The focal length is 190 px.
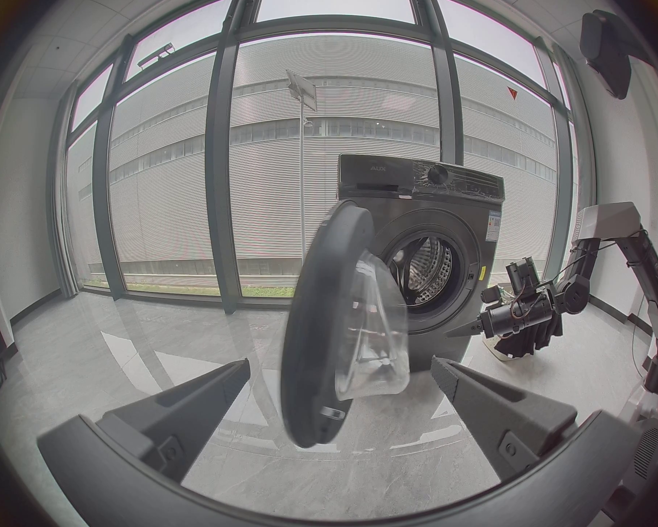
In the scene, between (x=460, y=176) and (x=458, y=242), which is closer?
(x=460, y=176)

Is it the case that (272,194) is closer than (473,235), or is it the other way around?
(473,235)

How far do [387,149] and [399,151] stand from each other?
0.08m

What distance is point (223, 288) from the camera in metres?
1.17

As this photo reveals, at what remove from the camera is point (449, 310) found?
2.033 feet

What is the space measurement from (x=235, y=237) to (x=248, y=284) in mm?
352

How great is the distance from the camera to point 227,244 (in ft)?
3.82

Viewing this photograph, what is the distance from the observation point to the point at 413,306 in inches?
26.84

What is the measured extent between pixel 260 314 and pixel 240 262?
39.1 centimetres

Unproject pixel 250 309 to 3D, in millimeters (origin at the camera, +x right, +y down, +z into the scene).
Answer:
(-571, 329, 1293)

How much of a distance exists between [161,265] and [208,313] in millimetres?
646

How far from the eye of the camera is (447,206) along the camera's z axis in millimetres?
504

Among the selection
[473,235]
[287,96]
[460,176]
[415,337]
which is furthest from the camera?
[287,96]

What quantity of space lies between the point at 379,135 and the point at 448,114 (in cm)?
48.2

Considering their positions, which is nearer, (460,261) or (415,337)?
(460,261)

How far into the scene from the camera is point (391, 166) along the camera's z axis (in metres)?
0.48

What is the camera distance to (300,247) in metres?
1.24

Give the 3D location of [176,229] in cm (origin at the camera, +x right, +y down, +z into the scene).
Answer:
(-116.3, -26.5, 120.1)

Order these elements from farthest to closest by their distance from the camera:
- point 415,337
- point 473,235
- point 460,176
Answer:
point 415,337, point 473,235, point 460,176

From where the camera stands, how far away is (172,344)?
0.86m

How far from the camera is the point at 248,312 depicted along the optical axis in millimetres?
1247

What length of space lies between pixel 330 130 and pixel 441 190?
859 millimetres

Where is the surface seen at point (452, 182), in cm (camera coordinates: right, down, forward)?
(37.1, -24.6, 47.9)
